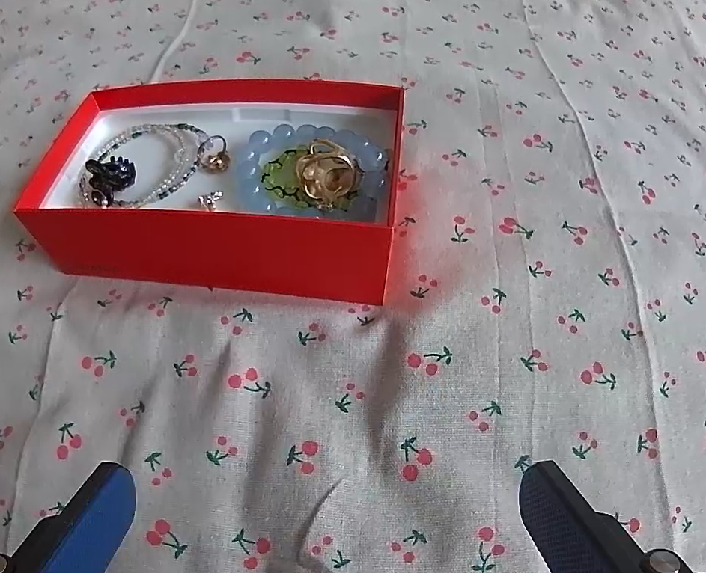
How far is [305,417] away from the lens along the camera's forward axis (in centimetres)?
18.2

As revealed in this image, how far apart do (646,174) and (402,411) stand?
22.5 cm

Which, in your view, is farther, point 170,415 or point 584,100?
point 584,100

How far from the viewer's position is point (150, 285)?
0.698 ft

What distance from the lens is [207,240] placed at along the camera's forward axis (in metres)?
0.178

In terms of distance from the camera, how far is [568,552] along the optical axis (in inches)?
3.01

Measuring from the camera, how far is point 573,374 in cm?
18.4

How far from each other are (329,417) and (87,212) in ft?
0.442

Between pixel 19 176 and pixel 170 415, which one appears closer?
pixel 170 415

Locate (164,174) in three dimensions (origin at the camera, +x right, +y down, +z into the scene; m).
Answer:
(-0.092, -0.057, 0.209)

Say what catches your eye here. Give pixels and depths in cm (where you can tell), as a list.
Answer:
- cherry-print cloth (419, 396): 18.2 cm
- red box (224, 250): 18.3 cm
- green bracelet (281, 179)
- small gold earring (216, 155): 21.3 cm
- light blue bead bracelet (263, 147)
- beaded necklace (165, 147)

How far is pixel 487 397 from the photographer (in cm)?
18.1

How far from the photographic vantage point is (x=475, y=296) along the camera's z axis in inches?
8.00

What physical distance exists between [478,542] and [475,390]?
0.062 m

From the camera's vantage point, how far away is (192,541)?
151 mm

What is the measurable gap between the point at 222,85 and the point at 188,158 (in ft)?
0.141

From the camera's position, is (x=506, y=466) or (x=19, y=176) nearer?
(x=506, y=466)

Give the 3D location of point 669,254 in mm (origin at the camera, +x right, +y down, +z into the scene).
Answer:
(181, -23, 218)
